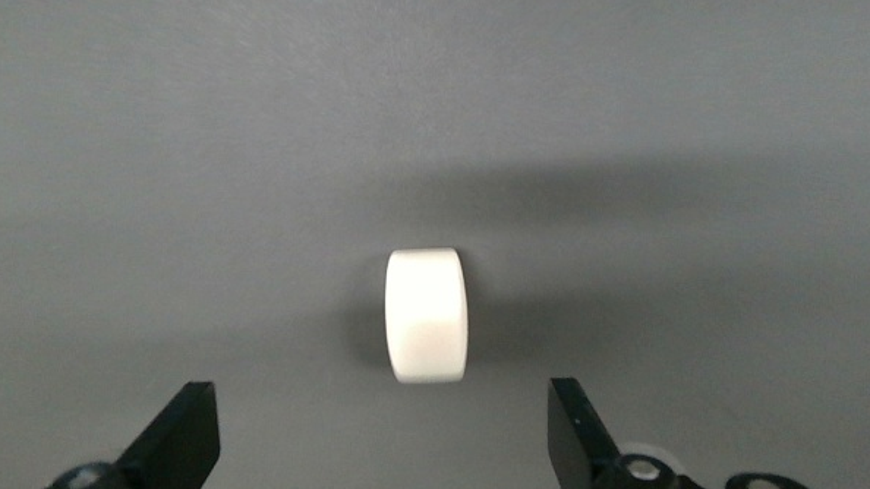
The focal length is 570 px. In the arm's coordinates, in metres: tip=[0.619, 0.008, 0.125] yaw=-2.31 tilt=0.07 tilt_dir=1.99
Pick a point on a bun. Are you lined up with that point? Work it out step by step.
Bun: at (426, 315)
Going straight down, the gripper lands at: (403, 312)
Gap right in the image ~ 0.011 m
Gap up in the image ~ -0.002 m
Image right, in the arm's axes = (cos(yaw), sin(yaw)) = (cos(-2.31), sin(-2.31)) = (-0.674, -0.739)
Image up, in the arm's axes = (-sin(yaw), cos(yaw)) = (0.739, -0.674)
Move = gap right * image right + gap up * image up = 0.011 * (-0.674, -0.739) + (-0.002) * (0.739, -0.674) = (-0.009, -0.007) m
Target = tip + move = (0.619, 0.008) + (-0.009, -0.007) = (0.610, 0.001) m
Distance to move = sqrt((-0.009)**2 + (-0.007)**2) = 0.011 m
Lined up (within 0.02 m)? 0.011 < 0.02, so yes
